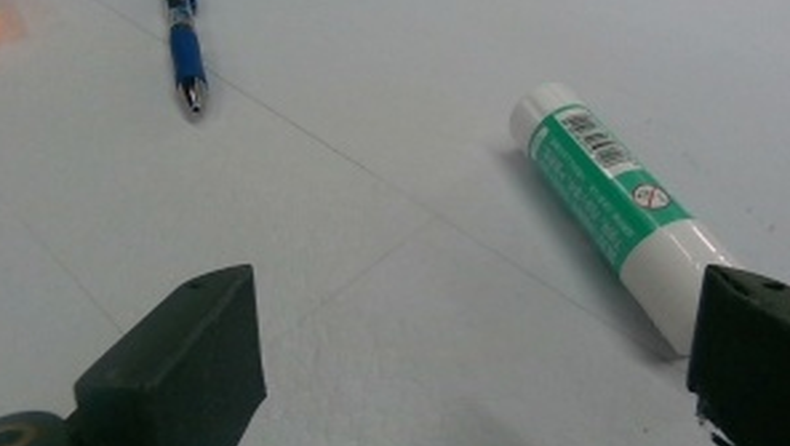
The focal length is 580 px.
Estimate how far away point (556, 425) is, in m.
0.141
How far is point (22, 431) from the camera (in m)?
0.063
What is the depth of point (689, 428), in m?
0.141
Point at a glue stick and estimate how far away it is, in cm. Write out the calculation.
Position in the image: (657, 247)
Edge pixels: (590, 237), (657, 185)
Size in pixels = sqrt((657 - 590)^2 + (237 - 185)^2) = 85 px
Real size ≈ 2.3 cm
Depth = focal length * real size / size in pixels = 580 * 2.3 / 85 = 15.7 cm
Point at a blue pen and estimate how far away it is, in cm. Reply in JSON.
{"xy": [185, 65], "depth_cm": 22.5}
